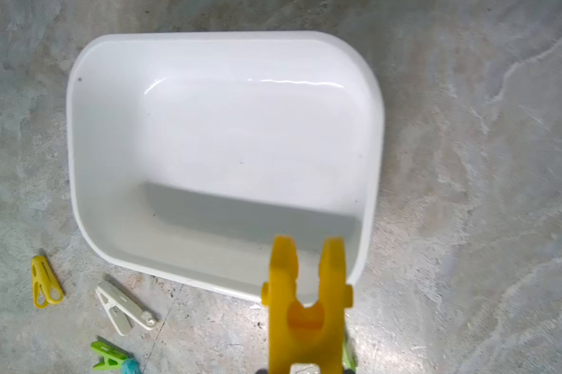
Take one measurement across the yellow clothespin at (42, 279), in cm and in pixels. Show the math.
Physical size ≈ 5.4 cm
Opposite edges: (36, 256), (50, 304)
Size in pixels = √((50 − 36)² + (304 − 256)²) = 50 px
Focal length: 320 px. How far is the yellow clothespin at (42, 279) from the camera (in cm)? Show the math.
Depth = focal length × physical size / size in pixels = 320 × 5.4 / 50 = 34.6 cm
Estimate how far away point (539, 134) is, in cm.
21.4
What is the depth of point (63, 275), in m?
0.376
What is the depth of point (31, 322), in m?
0.408
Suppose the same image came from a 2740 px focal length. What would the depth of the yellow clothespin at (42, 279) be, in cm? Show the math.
Depth = focal length × physical size / size in pixels = 2740 × 5.4 / 50 = 295.9 cm
